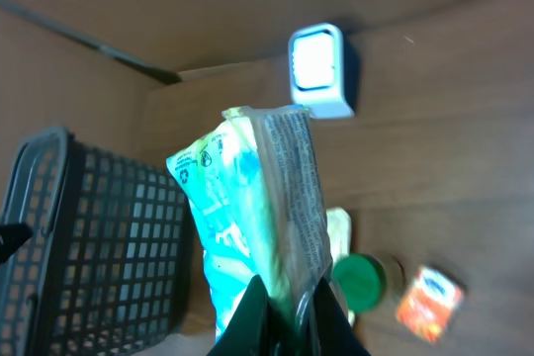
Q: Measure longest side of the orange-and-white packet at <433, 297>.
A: 0.076 m
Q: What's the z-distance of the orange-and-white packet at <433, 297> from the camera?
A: 0.367 m
